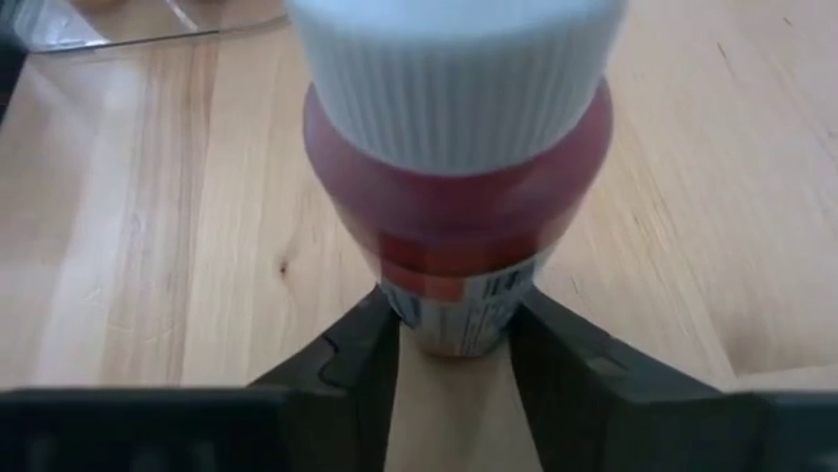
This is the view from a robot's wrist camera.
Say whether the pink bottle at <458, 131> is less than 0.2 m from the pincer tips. Yes
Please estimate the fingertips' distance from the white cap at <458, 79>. 7.9 cm
